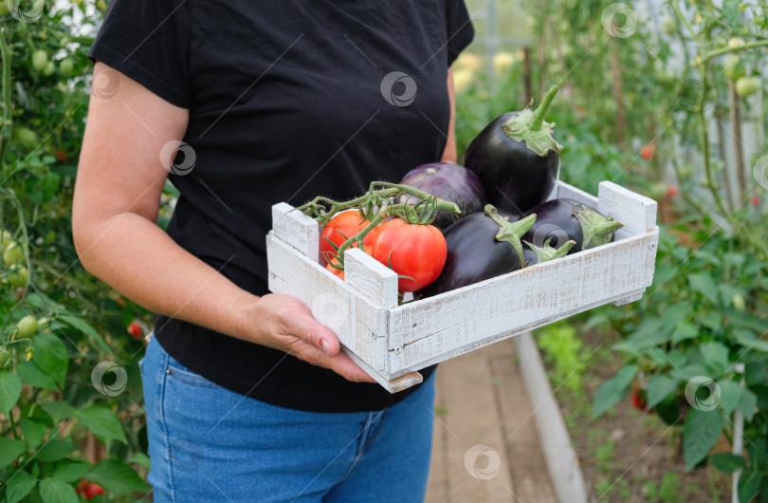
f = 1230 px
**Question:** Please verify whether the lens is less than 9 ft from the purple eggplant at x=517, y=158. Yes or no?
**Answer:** yes

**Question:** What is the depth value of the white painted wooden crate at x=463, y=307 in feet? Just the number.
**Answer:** 3.9

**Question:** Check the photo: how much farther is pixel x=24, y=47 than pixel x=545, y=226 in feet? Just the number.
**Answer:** 1.6

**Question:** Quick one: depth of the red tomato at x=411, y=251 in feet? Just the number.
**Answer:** 3.9

